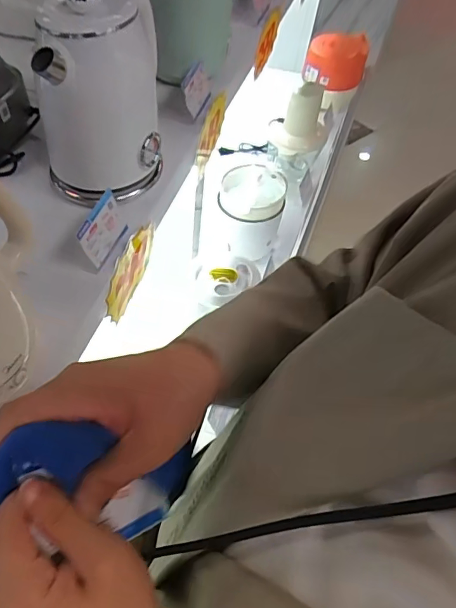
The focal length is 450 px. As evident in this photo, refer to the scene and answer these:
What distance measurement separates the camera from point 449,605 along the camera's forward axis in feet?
0.516

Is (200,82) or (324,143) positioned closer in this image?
(200,82)

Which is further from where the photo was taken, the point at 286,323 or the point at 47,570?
the point at 286,323

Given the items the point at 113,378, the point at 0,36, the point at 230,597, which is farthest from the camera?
the point at 0,36

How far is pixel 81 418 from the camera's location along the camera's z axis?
22.7 cm

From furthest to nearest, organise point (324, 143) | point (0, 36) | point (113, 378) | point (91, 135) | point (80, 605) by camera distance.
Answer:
point (324, 143) → point (0, 36) → point (91, 135) → point (113, 378) → point (80, 605)

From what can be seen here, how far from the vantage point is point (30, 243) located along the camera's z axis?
52.1 centimetres

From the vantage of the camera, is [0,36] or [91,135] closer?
[91,135]

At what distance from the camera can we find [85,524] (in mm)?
204

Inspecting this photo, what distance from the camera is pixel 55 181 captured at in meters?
0.710

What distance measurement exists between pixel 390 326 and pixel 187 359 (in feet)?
0.353

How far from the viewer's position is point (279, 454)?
0.233m

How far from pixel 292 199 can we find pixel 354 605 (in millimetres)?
1305

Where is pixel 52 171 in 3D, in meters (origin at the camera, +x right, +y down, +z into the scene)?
(-0.274, -0.195, 0.698)

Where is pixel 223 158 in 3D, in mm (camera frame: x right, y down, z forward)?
(-39, -423, 1521)

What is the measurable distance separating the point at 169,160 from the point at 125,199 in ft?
0.545

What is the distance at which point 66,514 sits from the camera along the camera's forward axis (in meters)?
0.203

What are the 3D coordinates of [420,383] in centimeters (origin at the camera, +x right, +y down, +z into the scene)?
(7.8, 3.7, 20.8)

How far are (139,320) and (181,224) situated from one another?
13.42 inches

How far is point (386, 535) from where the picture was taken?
0.189 metres

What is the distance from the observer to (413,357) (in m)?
0.216

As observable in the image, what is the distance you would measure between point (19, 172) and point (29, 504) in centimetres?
67.8

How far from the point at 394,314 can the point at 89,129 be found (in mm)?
566
